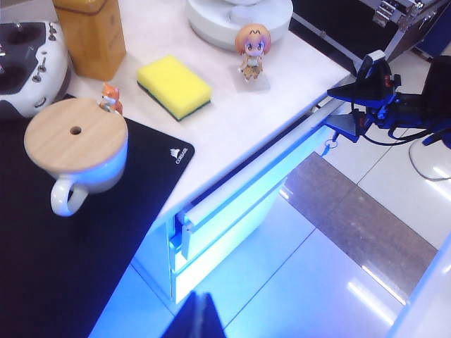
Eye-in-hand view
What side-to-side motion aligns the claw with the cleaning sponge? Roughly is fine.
8 centimeters left
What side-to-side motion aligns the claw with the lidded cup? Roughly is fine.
16 centimeters left
